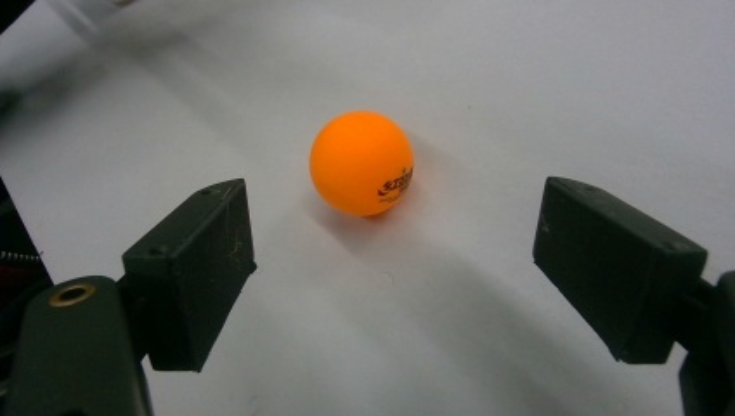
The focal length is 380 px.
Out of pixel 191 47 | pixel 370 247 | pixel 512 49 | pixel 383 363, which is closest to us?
pixel 383 363

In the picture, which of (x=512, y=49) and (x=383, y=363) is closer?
(x=383, y=363)

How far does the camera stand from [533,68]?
176 millimetres

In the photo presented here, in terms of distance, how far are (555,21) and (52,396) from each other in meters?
0.23

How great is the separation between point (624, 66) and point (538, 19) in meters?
0.05

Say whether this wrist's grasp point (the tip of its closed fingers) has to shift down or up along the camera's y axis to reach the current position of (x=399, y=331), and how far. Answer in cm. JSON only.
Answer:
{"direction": "down", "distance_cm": 3.6}

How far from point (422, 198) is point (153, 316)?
0.11 metres

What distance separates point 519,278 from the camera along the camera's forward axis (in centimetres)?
12.9

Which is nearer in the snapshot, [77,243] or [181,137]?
[77,243]

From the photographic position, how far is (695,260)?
62 mm

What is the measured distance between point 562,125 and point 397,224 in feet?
0.26

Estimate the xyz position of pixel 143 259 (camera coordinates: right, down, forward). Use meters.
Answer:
(-0.039, 0.009, 0.065)

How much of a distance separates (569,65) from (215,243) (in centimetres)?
17.1

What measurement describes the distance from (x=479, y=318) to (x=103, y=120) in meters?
0.25

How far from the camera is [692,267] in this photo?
2.47 inches

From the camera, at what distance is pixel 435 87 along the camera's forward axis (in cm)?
18.4

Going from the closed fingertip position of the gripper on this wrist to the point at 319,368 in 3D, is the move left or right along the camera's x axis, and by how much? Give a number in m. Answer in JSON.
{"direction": "left", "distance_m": 0.025}

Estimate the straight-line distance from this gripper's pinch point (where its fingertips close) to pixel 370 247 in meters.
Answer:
0.04

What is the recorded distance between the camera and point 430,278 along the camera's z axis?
0.14 m

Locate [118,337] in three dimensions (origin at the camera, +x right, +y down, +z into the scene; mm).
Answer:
(-37, 20, 56)

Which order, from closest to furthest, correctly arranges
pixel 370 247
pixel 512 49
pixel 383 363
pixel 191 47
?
pixel 383 363
pixel 370 247
pixel 512 49
pixel 191 47

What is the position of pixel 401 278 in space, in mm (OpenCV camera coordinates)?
(13, 26, 138)

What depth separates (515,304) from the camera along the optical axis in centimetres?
12.4

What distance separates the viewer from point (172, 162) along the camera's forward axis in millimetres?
201

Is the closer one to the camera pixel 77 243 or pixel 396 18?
pixel 77 243

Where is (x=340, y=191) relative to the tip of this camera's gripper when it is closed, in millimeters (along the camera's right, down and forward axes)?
(-18, -12, 19)

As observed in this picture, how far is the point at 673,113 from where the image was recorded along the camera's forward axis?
14.6 centimetres
